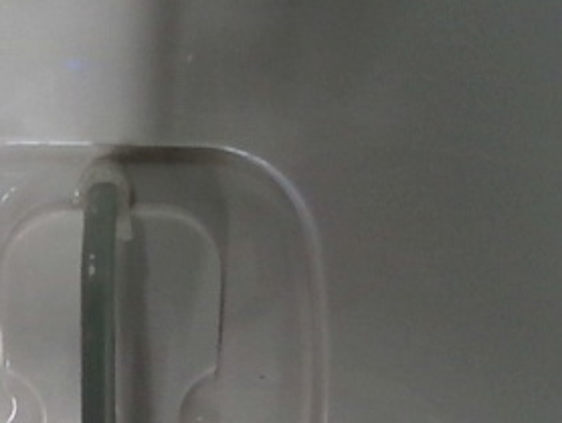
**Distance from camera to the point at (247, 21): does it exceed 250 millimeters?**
no

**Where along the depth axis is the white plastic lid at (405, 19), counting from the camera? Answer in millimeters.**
Depth: 188 millimeters.

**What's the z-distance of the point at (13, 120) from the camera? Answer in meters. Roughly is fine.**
Maybe 0.17 meters.

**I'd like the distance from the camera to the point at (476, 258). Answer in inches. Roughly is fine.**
About 8 inches from the camera.

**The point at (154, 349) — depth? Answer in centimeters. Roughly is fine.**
The point at (154, 349) sits about 19 centimeters away.

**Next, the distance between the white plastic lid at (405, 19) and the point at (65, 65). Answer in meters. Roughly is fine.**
roughly 0.08 meters

